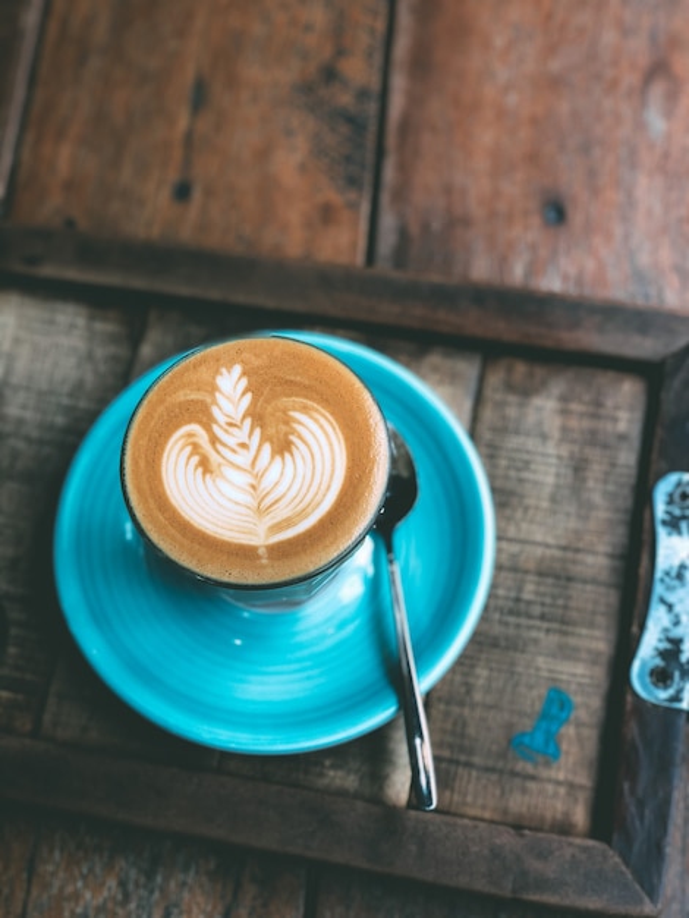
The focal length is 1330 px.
Width-wise, the teal ceramic plate at (301, 644) comes in at six inches.
As far as I can tell, the teal ceramic plate at (301, 644) is eighteen inches from the camera.
The actual length of the metal spoon at (408, 667) is close to five inches.
To fit around the coffee cup at (255, 467), the fingers should spread three inches.
The metal spoon at (408, 667) appears at a camera distance of seventeen inches.
Looking through the camera, the coffee cup at (255, 467) is about seventeen inches away.
